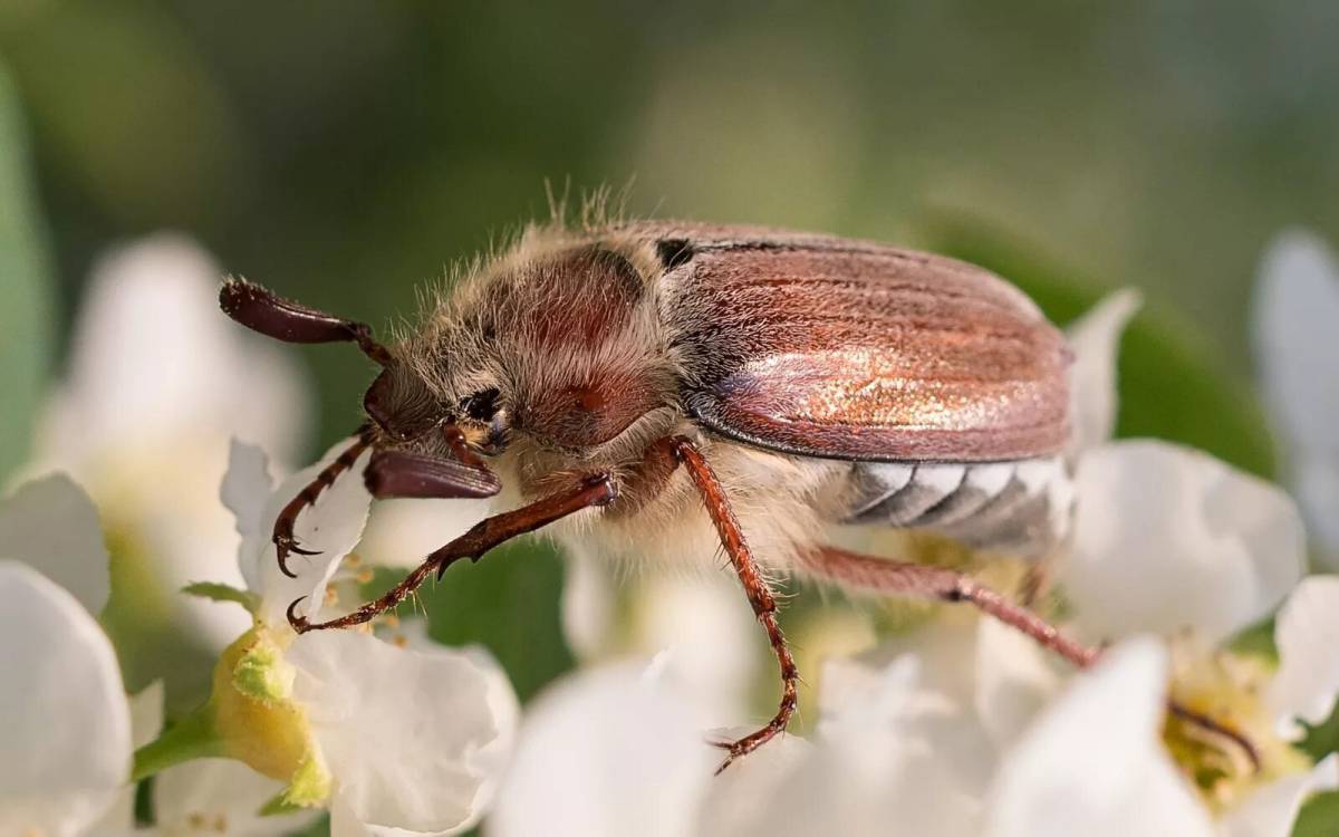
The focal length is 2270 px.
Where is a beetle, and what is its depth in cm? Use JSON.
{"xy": [716, 409], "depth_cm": 8.4}
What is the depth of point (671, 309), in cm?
8.5
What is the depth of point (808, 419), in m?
0.085
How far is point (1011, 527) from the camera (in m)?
0.089
